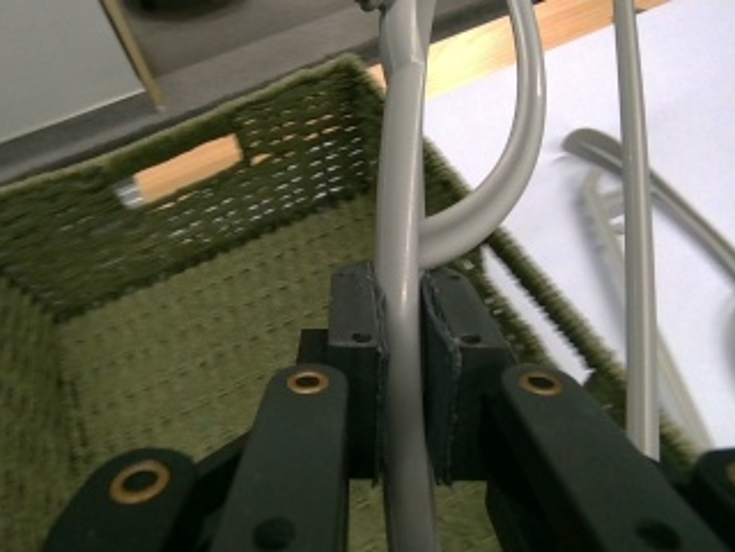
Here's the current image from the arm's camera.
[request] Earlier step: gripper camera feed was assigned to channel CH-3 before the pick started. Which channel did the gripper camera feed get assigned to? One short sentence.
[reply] The gripper camera feed was assigned to CH-3.
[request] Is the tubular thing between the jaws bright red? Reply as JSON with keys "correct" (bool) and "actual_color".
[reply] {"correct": false, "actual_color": "grey"}
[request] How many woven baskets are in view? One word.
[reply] One
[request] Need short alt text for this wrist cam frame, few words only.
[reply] Gripper holding grey hanger-like object over basket
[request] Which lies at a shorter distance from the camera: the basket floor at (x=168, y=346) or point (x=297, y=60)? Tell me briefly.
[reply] the basket floor at (x=168, y=346)
